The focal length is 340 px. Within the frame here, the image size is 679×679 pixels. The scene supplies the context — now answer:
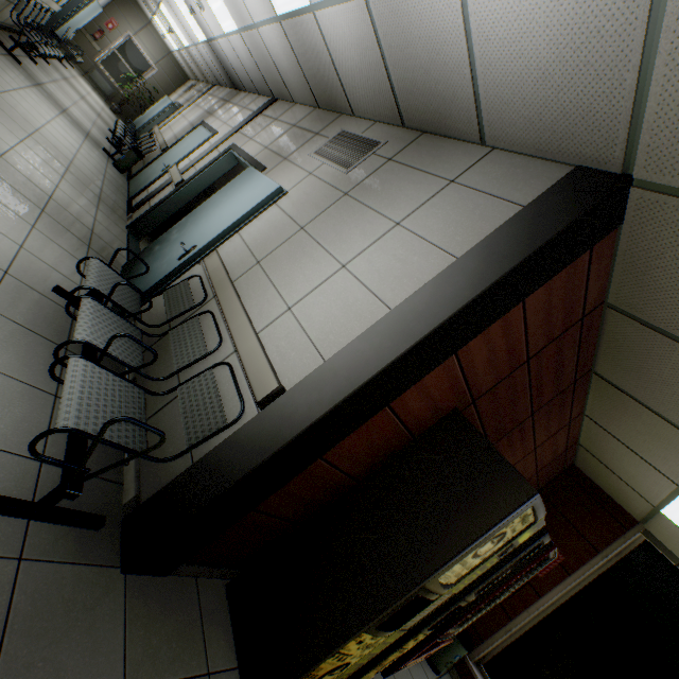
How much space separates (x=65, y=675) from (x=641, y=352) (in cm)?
366

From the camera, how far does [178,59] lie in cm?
1326

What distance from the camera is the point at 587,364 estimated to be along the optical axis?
307 cm

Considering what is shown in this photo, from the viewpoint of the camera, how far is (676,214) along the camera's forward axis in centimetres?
166

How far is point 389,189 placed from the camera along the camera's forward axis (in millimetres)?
2705

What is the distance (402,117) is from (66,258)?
11.3ft

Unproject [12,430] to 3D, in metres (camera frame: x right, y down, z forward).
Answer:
(-1.69, 0.47, 1.75)

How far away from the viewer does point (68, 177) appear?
4730mm

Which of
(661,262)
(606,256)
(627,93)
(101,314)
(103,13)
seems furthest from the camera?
(103,13)

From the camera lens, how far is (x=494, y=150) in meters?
2.39

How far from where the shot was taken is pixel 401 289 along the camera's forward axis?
6.66ft

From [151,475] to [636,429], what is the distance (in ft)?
13.4

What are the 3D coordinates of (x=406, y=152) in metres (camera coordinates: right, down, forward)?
(0.58, -1.61, 2.92)

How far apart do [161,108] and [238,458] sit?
571 inches

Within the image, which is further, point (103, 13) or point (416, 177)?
point (103, 13)

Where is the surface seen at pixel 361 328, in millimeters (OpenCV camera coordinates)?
(128, -66, 1997)

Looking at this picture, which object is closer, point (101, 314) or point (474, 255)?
point (474, 255)

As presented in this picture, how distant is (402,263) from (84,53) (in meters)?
17.7

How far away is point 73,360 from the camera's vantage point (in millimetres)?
1788

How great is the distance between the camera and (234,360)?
235cm

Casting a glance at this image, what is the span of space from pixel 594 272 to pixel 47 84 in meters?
10.6

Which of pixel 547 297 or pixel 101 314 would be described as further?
pixel 101 314

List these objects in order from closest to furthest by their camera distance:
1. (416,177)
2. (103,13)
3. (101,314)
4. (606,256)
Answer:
(606,256)
(101,314)
(416,177)
(103,13)
